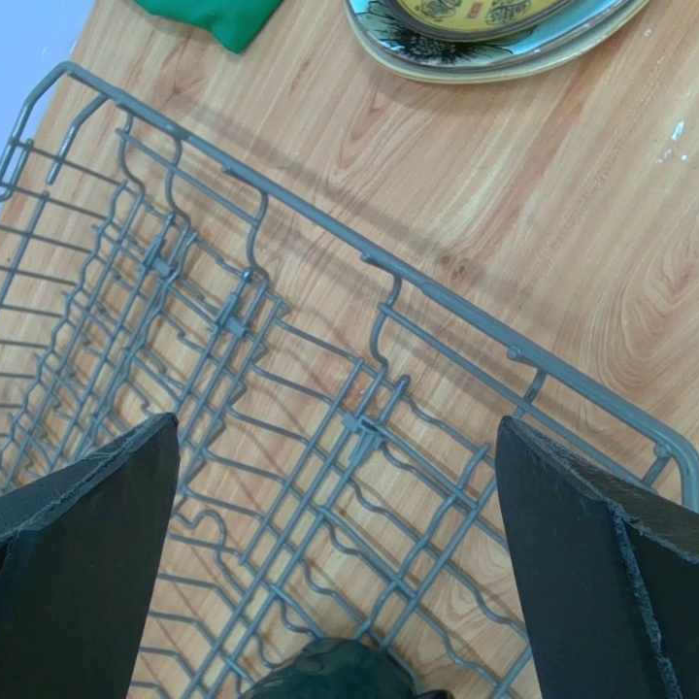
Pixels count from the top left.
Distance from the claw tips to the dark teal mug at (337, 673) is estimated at 0.208 m.
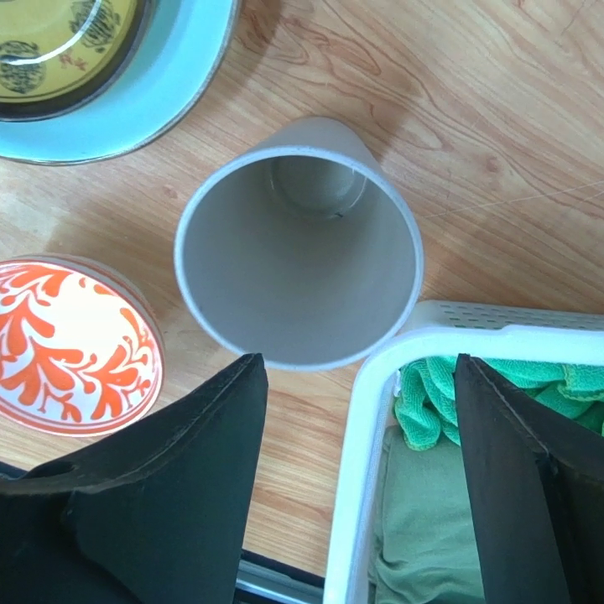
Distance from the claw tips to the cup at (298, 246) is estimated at 0.155 m.
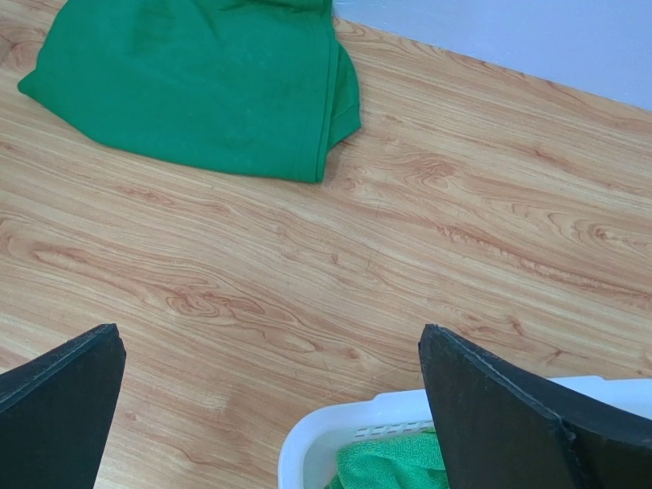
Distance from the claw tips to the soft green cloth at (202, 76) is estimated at 0.393 m.
